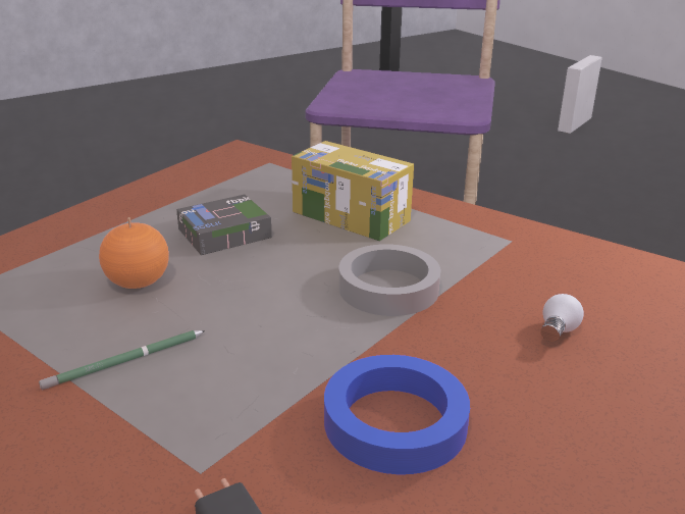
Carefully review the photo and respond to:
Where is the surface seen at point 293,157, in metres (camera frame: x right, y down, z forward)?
(-0.058, -0.116, 0.863)

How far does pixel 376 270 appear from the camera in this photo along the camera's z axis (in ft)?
2.547

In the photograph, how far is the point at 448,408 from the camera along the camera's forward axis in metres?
0.551

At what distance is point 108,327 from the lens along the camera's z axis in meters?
0.677

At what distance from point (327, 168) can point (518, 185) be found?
1.833 m

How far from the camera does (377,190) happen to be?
807mm

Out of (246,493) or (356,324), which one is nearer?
(246,493)

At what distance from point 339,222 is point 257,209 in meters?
0.096

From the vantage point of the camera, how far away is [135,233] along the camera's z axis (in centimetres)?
71.1

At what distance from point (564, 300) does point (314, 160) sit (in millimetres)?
328

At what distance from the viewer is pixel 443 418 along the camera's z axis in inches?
21.30

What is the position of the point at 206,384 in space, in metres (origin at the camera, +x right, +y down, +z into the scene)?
(-0.112, 0.105, 0.607)

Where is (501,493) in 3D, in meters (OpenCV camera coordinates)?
(0.108, 0.161, 0.512)

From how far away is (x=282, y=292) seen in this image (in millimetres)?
736

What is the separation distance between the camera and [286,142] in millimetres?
2918

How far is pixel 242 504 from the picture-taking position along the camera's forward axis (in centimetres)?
46.8

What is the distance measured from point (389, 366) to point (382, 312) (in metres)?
0.112

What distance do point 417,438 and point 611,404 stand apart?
0.175 meters

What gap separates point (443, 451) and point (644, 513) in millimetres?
134
